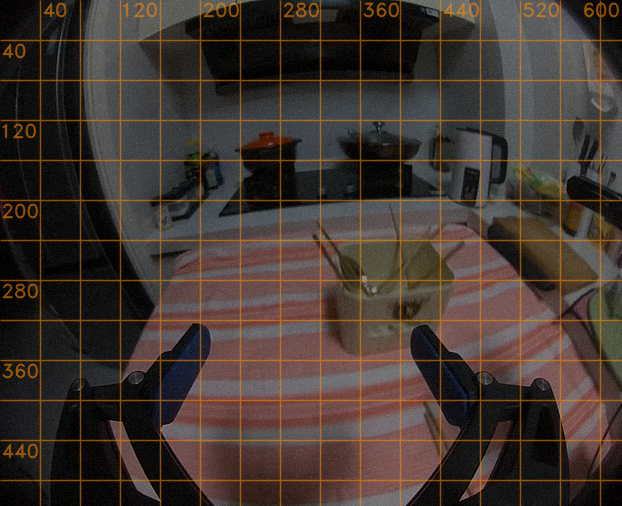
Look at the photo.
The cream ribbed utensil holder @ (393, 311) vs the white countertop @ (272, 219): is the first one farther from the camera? No.
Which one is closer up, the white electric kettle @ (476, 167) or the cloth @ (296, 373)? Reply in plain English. That would be the cloth.
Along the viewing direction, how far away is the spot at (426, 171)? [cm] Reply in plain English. The depth is 96.5 cm.
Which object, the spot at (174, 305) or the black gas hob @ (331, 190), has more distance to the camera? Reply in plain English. It would be the black gas hob @ (331, 190).
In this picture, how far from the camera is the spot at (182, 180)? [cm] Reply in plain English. Around 90.6 cm.
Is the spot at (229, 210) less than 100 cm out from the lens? Yes.
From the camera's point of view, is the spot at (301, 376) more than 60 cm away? No.
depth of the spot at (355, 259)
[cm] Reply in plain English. The depth is 39.0 cm.
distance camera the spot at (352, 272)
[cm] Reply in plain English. Maybe 37.5 cm.
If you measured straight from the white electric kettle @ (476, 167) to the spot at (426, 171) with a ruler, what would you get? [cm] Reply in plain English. That's roughly 43.7 cm.
